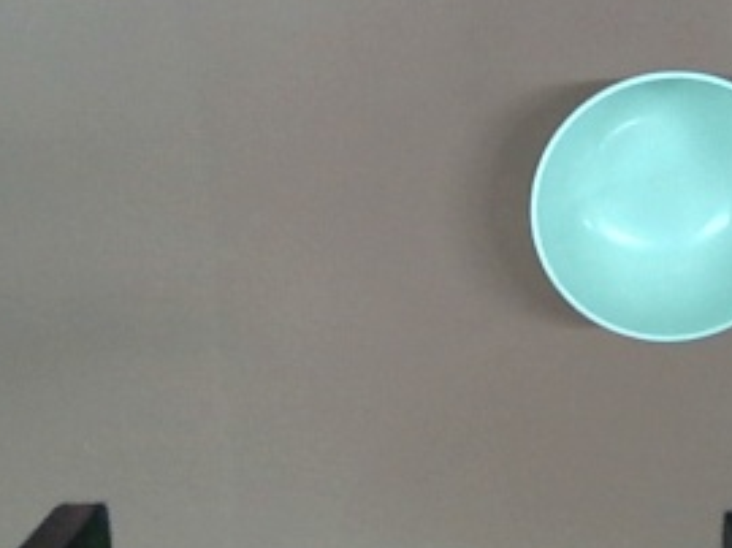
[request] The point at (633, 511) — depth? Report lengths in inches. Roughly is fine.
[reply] 24 inches
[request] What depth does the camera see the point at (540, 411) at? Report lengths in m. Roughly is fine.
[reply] 0.60 metres
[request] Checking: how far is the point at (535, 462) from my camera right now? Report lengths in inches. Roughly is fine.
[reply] 24 inches
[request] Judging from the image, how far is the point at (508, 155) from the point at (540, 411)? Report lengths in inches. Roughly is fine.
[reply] 6 inches
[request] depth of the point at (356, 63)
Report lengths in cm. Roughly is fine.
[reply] 54 centimetres
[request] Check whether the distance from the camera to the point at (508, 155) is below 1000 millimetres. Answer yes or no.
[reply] Yes
